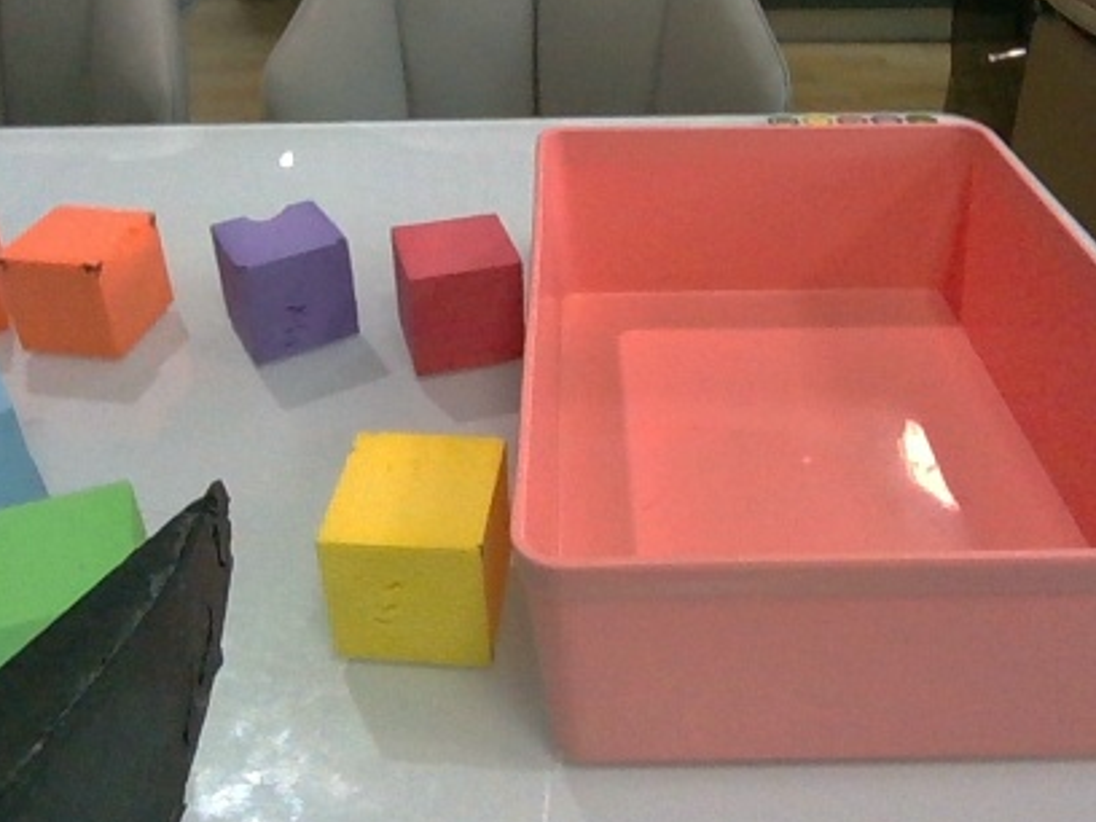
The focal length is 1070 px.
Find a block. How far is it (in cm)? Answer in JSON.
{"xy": [415, 546], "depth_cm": 37.2}
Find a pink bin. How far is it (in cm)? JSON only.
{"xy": [850, 398], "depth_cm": 54.4}
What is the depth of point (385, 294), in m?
0.64
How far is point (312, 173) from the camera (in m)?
0.80
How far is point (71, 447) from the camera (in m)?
0.53
